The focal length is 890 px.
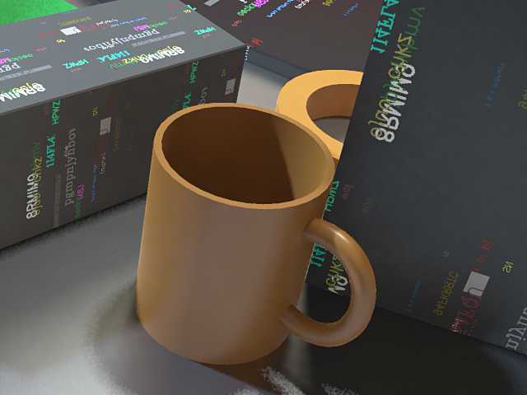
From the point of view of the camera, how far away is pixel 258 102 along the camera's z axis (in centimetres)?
56.9

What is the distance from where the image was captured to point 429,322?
0.430 meters

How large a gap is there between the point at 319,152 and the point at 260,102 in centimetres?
19.7

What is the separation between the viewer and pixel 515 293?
0.407 meters

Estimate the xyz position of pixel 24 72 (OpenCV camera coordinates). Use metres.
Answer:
(-0.109, -0.057, 0.403)

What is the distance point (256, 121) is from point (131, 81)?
2.62 inches

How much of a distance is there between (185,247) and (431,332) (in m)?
0.142

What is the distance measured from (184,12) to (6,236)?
6.10 inches

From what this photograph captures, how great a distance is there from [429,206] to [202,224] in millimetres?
111

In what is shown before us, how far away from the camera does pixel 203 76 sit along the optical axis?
45.3 cm

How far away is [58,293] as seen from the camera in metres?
0.403

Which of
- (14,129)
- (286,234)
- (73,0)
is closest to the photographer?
(286,234)

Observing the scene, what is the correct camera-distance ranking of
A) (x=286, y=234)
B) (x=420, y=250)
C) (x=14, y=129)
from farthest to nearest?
(x=420, y=250)
(x=14, y=129)
(x=286, y=234)

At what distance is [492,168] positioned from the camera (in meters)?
0.375

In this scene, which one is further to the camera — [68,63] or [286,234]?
[68,63]

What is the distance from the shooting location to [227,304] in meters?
0.365

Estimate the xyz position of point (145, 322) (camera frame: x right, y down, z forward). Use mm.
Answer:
(-52, 55, 393)

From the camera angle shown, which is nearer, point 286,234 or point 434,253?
point 286,234

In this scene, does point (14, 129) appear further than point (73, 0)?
No

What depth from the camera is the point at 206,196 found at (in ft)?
1.101

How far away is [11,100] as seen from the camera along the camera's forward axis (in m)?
0.383

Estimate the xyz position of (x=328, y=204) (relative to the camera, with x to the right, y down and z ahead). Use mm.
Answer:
(30, 3, 408)

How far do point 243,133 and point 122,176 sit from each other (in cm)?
8.3
